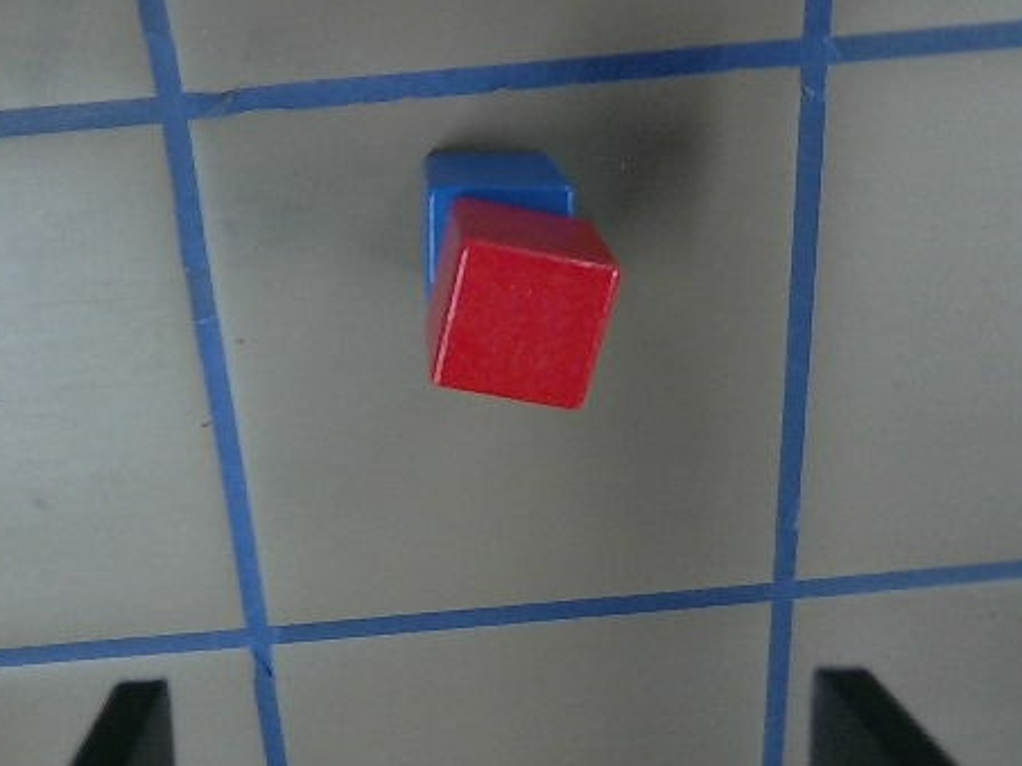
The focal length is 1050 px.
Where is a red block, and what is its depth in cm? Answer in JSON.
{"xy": [521, 306], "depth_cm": 31.6}
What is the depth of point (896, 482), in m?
0.46
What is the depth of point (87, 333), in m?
0.42
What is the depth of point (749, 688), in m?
0.50
